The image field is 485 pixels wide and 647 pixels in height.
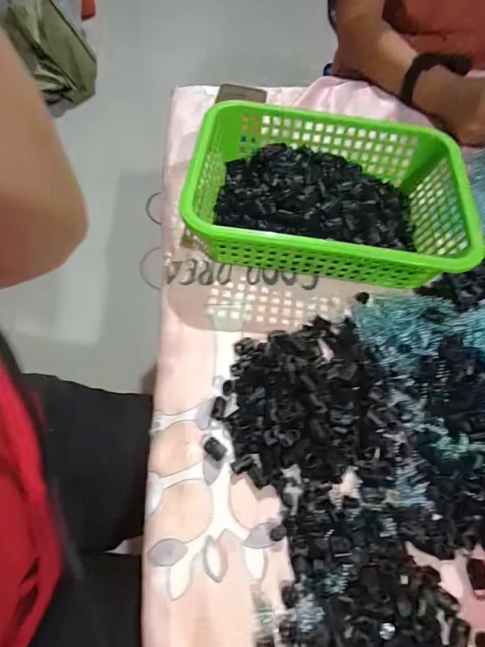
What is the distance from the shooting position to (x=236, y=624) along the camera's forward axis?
0.889 ft

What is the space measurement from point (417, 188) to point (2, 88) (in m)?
0.489

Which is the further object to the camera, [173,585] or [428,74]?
[428,74]

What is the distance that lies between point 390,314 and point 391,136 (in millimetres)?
233

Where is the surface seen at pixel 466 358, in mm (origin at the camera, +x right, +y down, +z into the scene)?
(214, 33, 365)

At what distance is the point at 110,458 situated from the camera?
0.401 metres

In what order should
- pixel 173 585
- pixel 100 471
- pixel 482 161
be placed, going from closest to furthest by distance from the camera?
1. pixel 173 585
2. pixel 100 471
3. pixel 482 161

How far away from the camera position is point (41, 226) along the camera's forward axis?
17.5 centimetres

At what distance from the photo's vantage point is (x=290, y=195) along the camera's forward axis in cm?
42.6

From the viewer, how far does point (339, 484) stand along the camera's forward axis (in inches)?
12.76

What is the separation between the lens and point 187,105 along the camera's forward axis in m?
0.535

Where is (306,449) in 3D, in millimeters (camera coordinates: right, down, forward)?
(54, 106, 322)

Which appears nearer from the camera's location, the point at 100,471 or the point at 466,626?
the point at 466,626

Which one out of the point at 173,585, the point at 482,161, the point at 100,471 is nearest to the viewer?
the point at 173,585

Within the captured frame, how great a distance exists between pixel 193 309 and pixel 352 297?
177mm

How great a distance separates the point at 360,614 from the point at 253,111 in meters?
0.504

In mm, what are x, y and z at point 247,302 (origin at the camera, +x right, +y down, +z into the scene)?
(6, -23, 414)

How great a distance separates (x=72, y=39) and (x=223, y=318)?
1000 mm

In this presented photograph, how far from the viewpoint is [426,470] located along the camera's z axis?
0.326 meters

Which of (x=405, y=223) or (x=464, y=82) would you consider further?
(x=464, y=82)

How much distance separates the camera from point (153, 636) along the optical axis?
10.12 inches

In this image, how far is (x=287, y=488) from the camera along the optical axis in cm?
32.4

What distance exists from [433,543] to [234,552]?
0.158 metres
